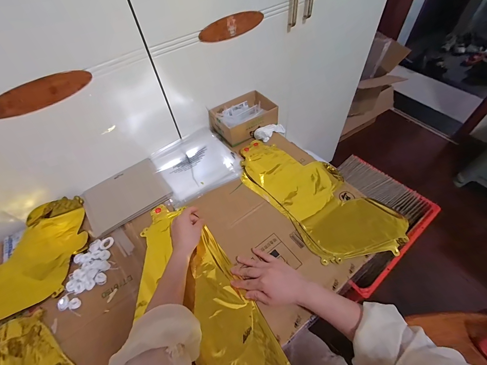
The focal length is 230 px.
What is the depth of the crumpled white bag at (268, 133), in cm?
72.7
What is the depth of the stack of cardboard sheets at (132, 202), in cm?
61.2
